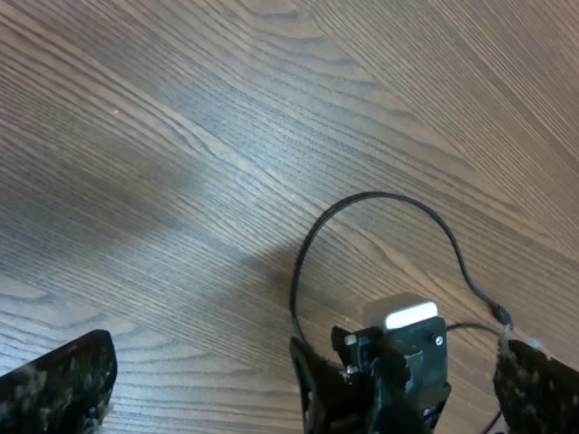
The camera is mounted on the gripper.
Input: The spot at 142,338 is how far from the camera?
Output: Approximately 32.5 cm
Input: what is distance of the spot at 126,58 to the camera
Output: Approximately 28.5 cm
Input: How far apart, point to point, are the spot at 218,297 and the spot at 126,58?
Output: Approximately 19.9 cm
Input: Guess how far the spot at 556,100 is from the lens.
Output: Approximately 43.4 cm
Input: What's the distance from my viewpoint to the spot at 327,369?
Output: Approximately 27.3 cm
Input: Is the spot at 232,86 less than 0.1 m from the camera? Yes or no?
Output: No
